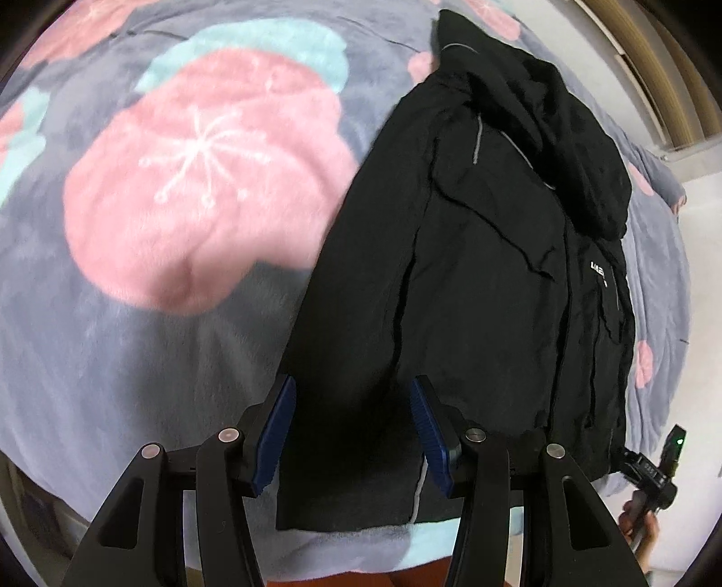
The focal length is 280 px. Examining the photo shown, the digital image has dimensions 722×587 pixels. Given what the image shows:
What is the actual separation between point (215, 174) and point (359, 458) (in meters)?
0.17

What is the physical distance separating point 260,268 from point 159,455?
0.10m

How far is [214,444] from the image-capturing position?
2.67 inches

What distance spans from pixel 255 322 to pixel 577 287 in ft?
1.00

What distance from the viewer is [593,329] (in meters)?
0.23

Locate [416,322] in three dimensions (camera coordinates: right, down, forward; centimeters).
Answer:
(3.2, 0.7, 14.4)

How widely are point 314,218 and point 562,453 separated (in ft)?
0.51

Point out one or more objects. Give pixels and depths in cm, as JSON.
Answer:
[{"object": "floral fleece blanket", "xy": [149, 216], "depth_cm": 11.7}, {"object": "grey plush blanket", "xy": [136, 361], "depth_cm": 10.4}, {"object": "black hooded jacket", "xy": [479, 280], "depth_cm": 16.9}]

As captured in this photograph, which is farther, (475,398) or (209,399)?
(475,398)

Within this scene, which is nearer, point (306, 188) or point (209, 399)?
point (209, 399)

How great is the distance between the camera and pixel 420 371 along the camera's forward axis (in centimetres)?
14.2

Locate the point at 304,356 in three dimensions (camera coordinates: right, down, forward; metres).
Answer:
(-0.022, 0.021, 0.119)

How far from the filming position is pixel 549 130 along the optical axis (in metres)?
0.19

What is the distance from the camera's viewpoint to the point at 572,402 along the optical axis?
0.672 ft

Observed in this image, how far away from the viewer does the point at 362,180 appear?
0.472ft

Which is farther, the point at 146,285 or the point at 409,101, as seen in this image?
the point at 409,101

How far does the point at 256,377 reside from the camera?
0.416ft

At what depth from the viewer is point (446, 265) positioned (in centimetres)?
15.9
